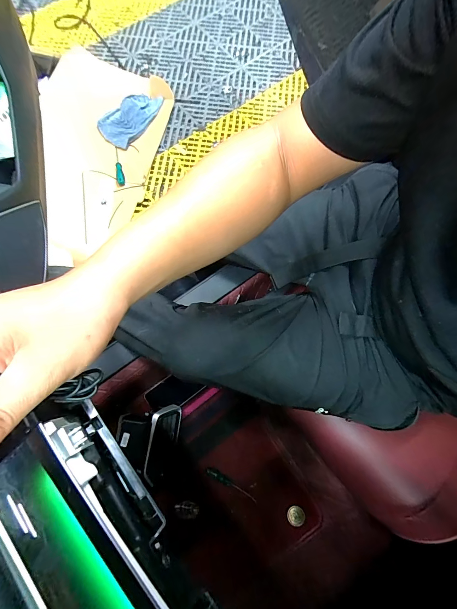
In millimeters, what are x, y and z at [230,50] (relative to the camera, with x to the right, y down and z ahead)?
(8, -1312, 1422)

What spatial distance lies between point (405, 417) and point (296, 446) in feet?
1.114

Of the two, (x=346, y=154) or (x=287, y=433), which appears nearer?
(x=346, y=154)

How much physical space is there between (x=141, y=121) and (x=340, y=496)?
5.209 ft

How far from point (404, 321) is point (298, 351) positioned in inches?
5.46

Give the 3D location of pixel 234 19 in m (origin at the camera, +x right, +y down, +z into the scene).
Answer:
(0.032, -1.537, 1.487)

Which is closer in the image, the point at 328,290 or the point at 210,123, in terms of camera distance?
the point at 328,290

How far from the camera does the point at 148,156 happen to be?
1.349 meters

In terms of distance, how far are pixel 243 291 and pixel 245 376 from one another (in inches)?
13.10

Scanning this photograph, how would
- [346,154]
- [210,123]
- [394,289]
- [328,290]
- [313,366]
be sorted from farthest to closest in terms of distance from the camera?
[210,123] → [328,290] → [313,366] → [394,289] → [346,154]

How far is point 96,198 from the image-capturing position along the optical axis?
1.163 m

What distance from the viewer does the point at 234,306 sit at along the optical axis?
1.453 ft

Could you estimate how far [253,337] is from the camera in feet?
1.279

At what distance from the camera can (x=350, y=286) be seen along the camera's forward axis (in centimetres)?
43.2

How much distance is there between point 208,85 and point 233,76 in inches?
5.55

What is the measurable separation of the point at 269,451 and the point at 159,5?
2.289 m

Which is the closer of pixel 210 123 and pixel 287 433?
pixel 287 433

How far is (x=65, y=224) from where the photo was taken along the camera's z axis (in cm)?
115.0

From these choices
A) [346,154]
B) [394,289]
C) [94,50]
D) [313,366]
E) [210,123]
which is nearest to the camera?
[346,154]

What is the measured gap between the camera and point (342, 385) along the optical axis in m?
0.404

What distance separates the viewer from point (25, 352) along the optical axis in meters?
0.155

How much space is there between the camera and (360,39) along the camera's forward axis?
8.64 inches

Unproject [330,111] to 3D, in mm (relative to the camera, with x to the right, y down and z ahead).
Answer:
(87, -164, 234)
